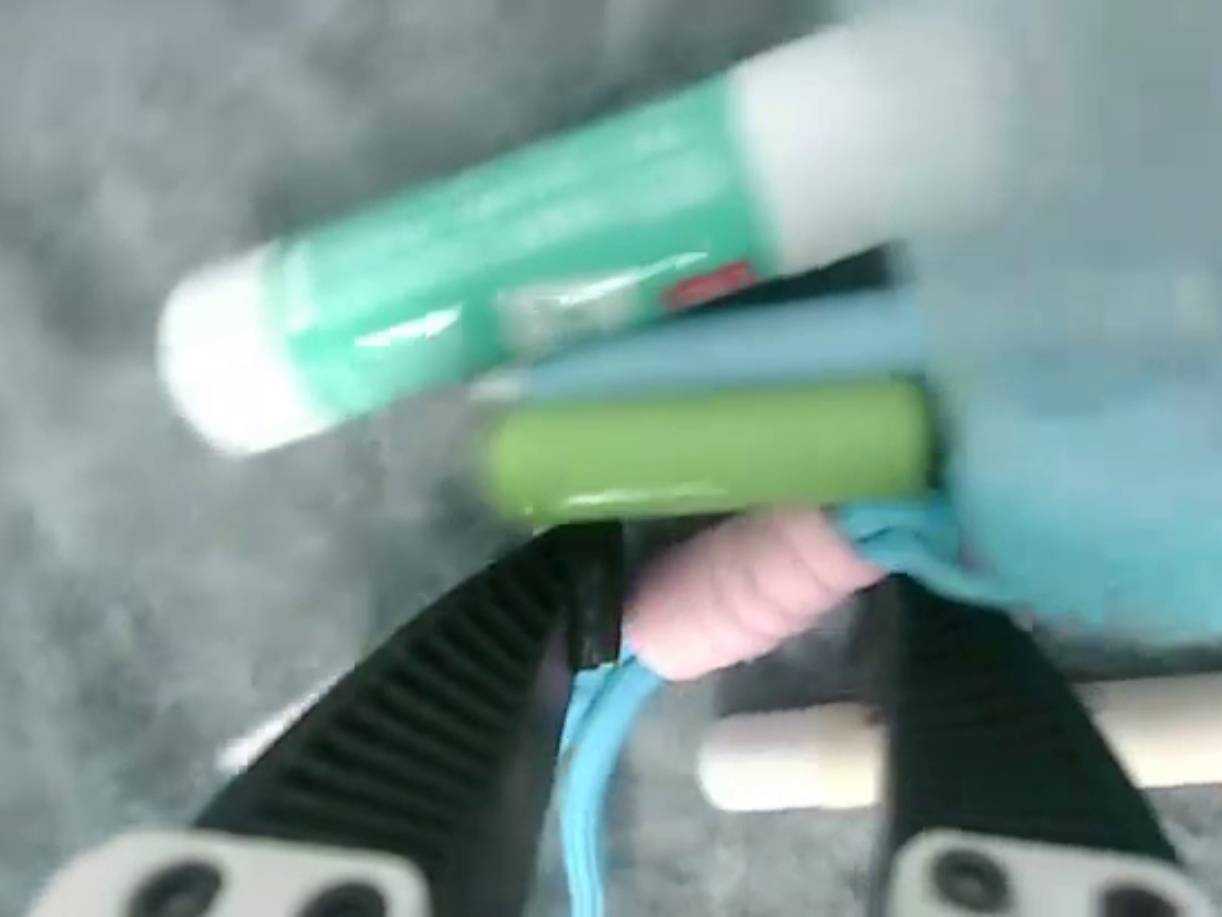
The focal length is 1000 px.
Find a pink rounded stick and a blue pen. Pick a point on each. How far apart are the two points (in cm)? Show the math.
Pink rounded stick: pixel (743, 585), depth ≈ 12.1 cm
Blue pen: pixel (721, 355), depth ≈ 11.2 cm
Gap in the image plane ≈ 2.8 cm
Depth gap = 12.1 - 11.2 = 0.9 cm
Total distance = sqrt(gap in the image plane^2 + depth gap^2) = sqrt(2.8^2 + 0.9^2) = 2.9 cm
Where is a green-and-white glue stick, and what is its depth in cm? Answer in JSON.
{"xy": [567, 248], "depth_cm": 10.1}
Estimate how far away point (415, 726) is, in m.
0.093
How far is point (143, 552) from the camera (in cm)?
13.1
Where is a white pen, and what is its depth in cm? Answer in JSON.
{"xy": [1185, 730], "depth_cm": 12.4}
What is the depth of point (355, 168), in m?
0.109
